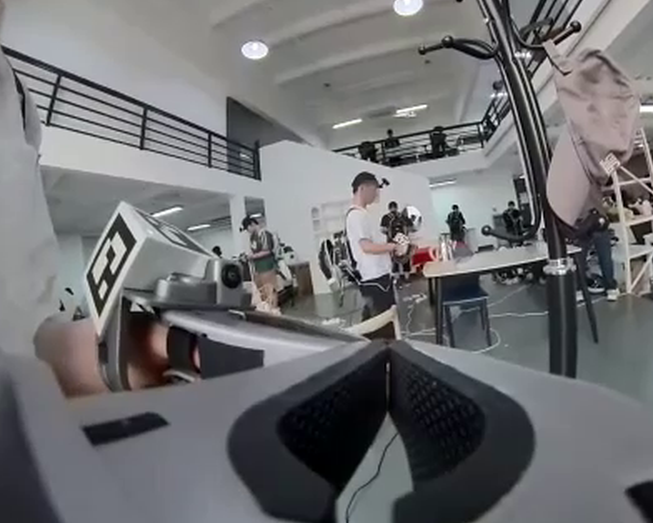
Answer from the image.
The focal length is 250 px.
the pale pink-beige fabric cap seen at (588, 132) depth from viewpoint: 0.2 m.
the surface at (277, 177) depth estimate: 6.3 m.
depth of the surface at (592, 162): 0.2 m.
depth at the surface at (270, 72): 6.2 m.
